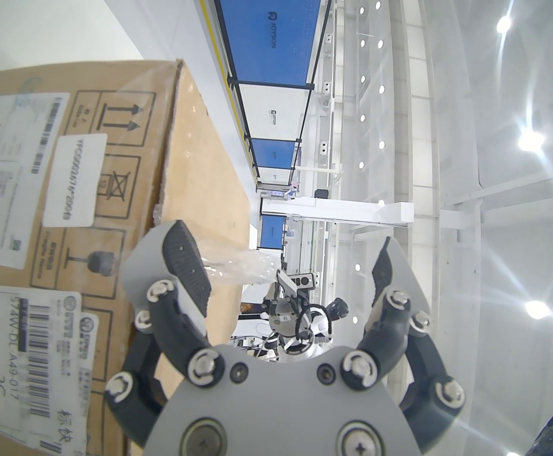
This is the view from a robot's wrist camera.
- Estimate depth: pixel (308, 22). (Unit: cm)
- roughly 187.9 centimetres
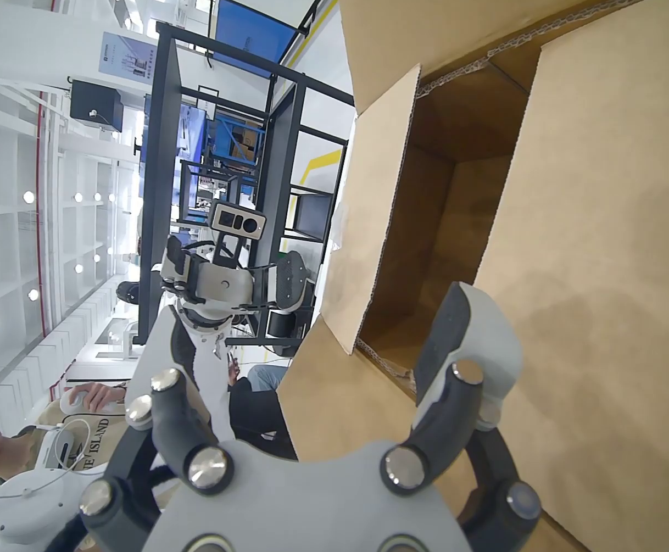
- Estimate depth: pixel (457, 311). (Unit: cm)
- roughly 8.9 centimetres
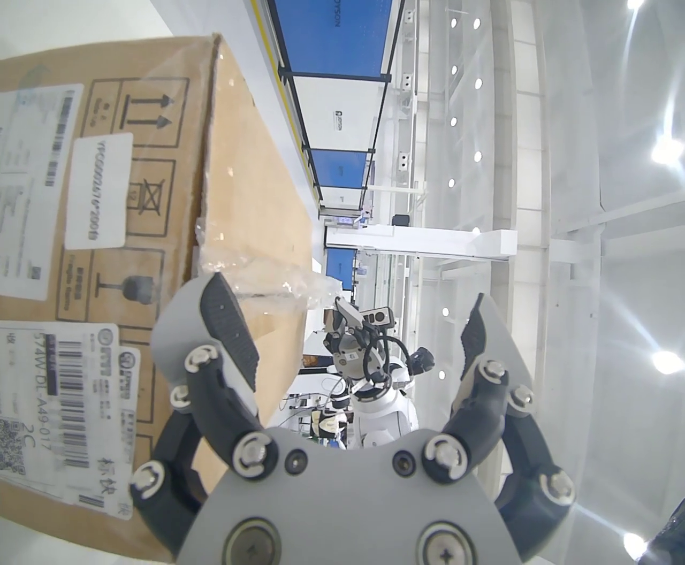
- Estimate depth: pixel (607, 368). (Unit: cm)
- roughly 363.4 centimetres
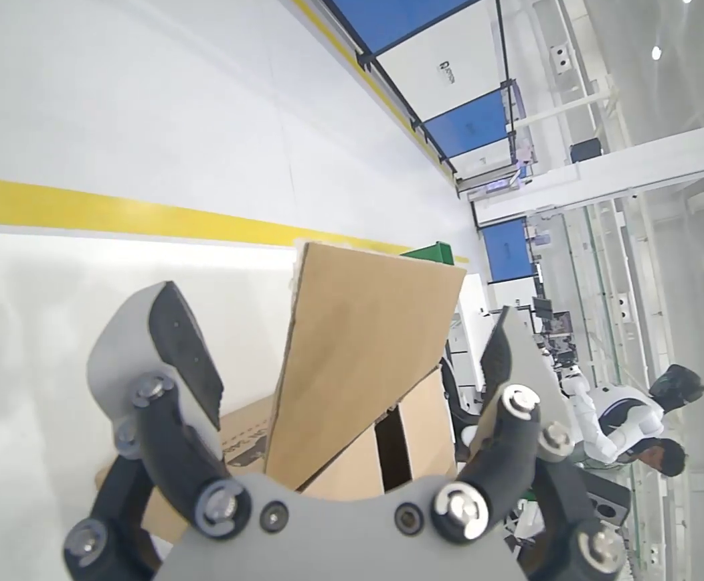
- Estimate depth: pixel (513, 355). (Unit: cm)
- roughly 9.9 centimetres
